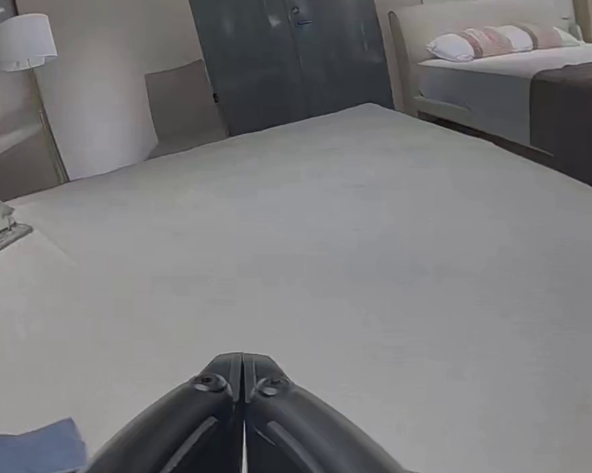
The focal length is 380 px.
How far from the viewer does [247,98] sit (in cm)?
278.3

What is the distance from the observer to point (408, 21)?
2556 millimetres

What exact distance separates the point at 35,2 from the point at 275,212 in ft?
9.723

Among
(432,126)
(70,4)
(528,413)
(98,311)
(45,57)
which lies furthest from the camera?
(70,4)

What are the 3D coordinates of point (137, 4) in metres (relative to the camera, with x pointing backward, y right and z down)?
(-2.288, -1.149, -1.708)

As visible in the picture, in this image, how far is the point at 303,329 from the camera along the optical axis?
1.333ft

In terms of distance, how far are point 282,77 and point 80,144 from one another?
5.593 feet

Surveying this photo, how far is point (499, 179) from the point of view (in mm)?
623

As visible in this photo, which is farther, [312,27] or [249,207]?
[312,27]

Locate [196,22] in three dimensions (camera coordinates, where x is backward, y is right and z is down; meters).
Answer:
(-2.452, -0.721, -1.584)

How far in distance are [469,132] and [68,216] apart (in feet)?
7.584

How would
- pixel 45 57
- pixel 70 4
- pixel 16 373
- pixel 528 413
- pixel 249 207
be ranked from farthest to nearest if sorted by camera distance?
1. pixel 70 4
2. pixel 45 57
3. pixel 249 207
4. pixel 16 373
5. pixel 528 413

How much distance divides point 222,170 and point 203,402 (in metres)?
0.966

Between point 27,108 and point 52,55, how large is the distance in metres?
0.641

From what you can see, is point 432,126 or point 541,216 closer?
point 541,216

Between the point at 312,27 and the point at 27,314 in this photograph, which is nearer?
the point at 27,314

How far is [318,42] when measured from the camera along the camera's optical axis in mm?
2694

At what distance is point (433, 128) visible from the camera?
3.183ft

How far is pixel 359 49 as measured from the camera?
277.7 centimetres

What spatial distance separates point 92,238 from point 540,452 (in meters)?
0.830

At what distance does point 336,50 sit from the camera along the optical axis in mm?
2747

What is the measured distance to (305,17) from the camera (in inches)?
101.99

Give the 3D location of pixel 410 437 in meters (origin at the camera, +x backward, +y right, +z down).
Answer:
(-0.269, 0.092, 0.159)
